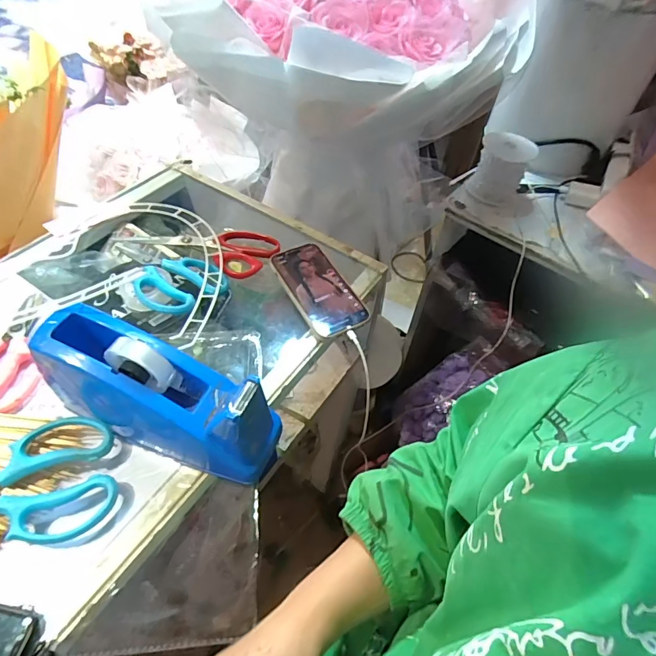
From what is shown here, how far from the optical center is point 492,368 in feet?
2.616

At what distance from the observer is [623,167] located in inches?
29.40

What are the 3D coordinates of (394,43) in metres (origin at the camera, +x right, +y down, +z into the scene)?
(0.077, -0.330, 0.502)

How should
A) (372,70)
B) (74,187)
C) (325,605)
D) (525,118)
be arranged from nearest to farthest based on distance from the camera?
1. (325,605)
2. (372,70)
3. (525,118)
4. (74,187)

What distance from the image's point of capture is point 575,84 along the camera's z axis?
74.0 cm

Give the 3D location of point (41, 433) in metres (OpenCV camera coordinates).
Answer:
(-0.259, 0.095, 0.392)

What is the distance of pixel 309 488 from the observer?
1.092 metres

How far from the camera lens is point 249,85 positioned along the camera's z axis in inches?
18.89

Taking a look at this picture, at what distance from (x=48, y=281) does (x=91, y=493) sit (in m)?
0.308

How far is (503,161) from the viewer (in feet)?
2.240

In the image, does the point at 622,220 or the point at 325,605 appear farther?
the point at 622,220

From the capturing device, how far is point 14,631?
31.3cm

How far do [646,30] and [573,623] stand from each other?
2.775 ft

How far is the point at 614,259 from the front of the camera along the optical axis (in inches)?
25.56

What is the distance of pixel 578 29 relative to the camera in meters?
0.613

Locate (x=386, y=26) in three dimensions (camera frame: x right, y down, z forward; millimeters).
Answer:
(68, -353, 507)

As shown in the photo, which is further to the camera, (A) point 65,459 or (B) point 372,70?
(B) point 372,70

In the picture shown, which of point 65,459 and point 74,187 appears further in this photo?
point 74,187

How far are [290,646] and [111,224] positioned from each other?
0.559 m

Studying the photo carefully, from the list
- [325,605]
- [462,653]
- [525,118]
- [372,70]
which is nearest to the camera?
[462,653]

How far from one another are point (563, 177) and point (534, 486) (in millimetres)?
800

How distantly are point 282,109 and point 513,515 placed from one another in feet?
1.584

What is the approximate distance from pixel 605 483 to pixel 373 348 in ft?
1.994
